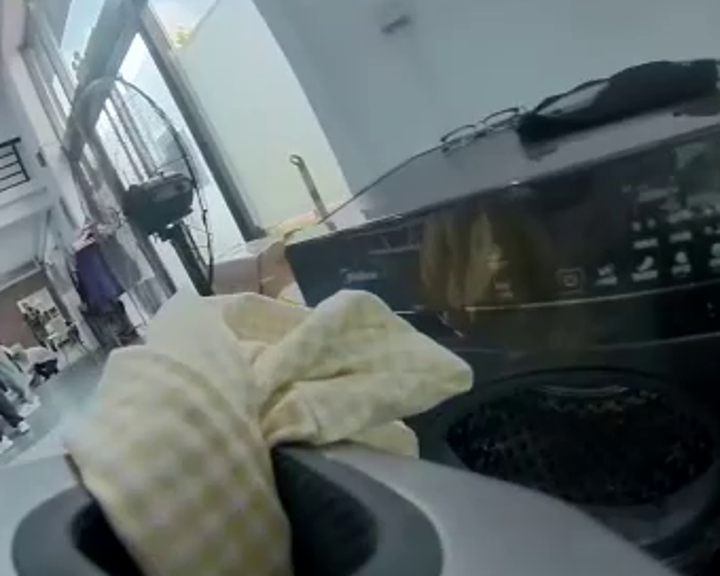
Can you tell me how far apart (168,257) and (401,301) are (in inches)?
117.96

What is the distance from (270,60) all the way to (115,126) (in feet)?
5.743

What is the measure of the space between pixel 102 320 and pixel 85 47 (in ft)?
10.923

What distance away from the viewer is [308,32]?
0.878m

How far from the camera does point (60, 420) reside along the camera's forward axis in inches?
72.36

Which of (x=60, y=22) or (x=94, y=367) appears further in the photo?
(x=94, y=367)

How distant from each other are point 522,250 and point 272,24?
1.146 meters

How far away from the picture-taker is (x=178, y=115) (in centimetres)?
168.1

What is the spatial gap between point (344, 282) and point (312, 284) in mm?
50

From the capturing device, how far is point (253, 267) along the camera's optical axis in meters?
1.374

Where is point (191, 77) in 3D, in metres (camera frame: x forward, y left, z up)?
(1.500, 0.904, 1.286)

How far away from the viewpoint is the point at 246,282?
140.2 centimetres

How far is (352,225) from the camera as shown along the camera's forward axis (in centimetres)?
32.6

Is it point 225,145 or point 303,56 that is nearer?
point 303,56

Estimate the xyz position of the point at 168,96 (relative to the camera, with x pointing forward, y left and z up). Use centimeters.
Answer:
(163.0, 116.0, 129.5)

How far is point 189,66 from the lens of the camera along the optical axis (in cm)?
147.1

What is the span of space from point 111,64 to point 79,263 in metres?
2.062

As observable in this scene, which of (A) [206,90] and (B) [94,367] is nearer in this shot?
(A) [206,90]

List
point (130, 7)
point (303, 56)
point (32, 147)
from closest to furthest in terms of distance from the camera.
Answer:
point (303, 56)
point (130, 7)
point (32, 147)

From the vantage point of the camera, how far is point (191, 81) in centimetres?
151.7

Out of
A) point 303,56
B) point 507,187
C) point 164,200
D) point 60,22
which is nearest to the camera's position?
point 507,187

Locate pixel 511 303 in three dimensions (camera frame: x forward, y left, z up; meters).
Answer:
(0.273, -0.123, -0.013)

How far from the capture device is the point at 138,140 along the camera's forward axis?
1.971 m
